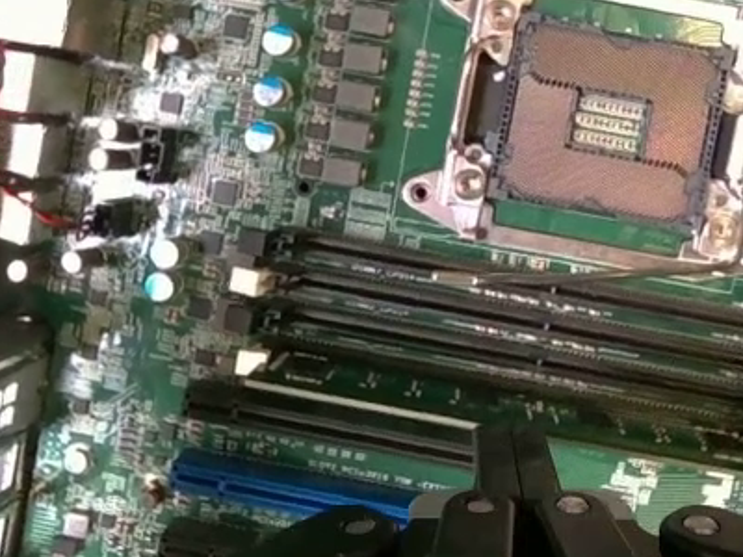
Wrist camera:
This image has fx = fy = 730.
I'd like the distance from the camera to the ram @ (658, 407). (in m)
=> About 0.203 m.
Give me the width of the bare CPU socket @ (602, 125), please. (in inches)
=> Best guess: 2.2 in.
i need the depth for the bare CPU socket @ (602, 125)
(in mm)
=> Close to 202 mm.
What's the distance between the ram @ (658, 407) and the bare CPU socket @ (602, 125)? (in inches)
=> Around 3.2 in, point to point.
